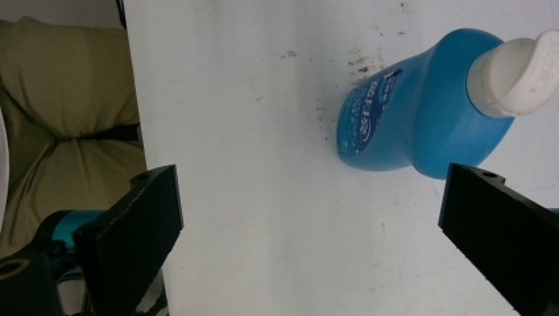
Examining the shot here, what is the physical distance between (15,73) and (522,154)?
0.64 meters

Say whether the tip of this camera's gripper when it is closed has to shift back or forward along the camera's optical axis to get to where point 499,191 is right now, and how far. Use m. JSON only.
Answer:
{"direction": "back", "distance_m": 0.038}

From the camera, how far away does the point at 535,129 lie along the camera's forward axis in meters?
0.33

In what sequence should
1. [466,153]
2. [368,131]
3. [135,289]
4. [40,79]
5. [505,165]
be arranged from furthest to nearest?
[40,79] > [505,165] > [368,131] > [466,153] > [135,289]

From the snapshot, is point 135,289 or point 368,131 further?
point 368,131

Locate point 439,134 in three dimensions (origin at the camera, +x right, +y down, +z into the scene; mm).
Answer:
(84, -12, 149)

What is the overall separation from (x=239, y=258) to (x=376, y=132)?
7.43 inches

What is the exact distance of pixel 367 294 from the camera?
312 millimetres

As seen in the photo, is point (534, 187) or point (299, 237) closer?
point (299, 237)

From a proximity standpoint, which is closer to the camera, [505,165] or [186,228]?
[186,228]

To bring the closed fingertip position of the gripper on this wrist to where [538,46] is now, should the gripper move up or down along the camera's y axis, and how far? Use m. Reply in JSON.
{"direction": "up", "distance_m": 0.050}

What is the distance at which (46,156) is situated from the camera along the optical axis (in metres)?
0.41

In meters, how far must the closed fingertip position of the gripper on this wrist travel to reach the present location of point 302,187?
0.19

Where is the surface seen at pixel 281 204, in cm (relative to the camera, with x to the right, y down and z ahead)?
(0.3, 5.0, 30.2)

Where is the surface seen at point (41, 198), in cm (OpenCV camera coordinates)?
(-31.9, 5.5, 38.2)

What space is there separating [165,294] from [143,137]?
0.17 m

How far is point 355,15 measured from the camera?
1.016ft

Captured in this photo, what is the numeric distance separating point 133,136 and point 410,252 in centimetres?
46.8

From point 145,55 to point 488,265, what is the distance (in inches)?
12.36

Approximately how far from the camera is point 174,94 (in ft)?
0.95

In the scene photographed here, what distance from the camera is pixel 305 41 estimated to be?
30.4 centimetres

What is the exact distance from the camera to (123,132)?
50.0 centimetres

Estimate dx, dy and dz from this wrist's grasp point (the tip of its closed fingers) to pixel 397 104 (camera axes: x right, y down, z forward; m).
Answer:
(0.067, -0.040, 0.070)

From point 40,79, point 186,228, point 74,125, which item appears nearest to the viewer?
point 186,228

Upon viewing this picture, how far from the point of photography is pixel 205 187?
294 millimetres

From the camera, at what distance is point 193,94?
29.3 centimetres

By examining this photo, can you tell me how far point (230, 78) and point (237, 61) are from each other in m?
0.02
